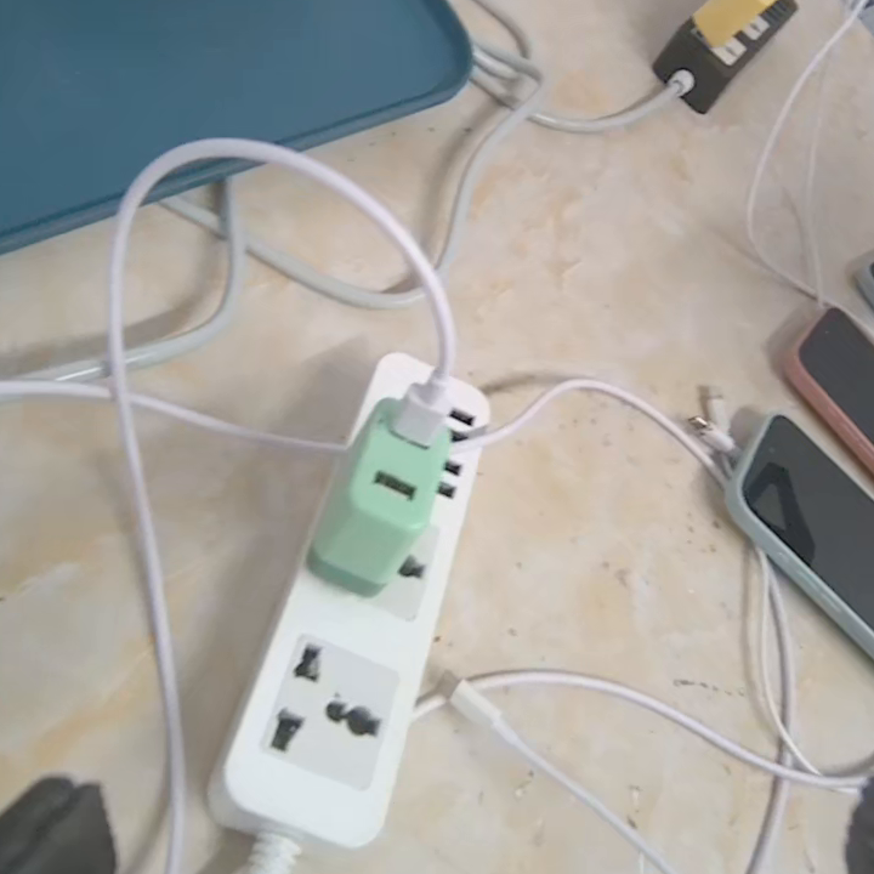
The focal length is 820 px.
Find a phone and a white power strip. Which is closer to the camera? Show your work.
Phone: pixel (846, 552), depth ≈ 38.0 cm
White power strip: pixel (304, 781), depth ≈ 22.9 cm
Comparison: 22.9 < 38.0
Answer: white power strip
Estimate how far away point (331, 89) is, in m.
0.382
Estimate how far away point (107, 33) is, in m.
0.347
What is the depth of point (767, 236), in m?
0.499
